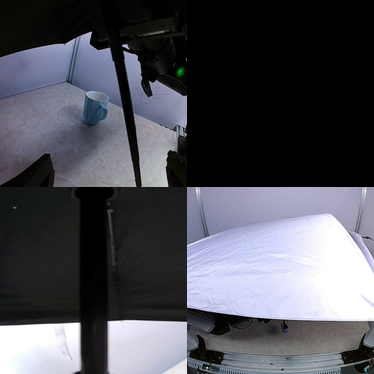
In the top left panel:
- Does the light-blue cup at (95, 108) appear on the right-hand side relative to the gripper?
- No.
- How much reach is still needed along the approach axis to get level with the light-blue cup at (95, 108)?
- 0.335 metres.
